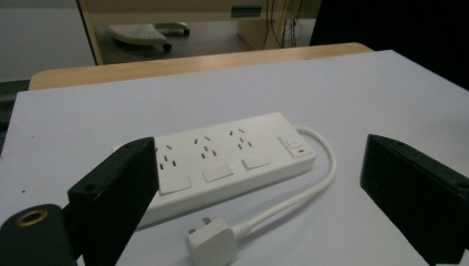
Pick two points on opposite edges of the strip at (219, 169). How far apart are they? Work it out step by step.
Actual span ~ 8.8 cm
Endpoints: (205, 127), (229, 198)
Apparent span = sqrt((229 - 205)**2 + (198 - 127)**2) = 75 px
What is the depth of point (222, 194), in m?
0.241
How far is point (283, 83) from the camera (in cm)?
43.4
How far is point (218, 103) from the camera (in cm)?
36.7
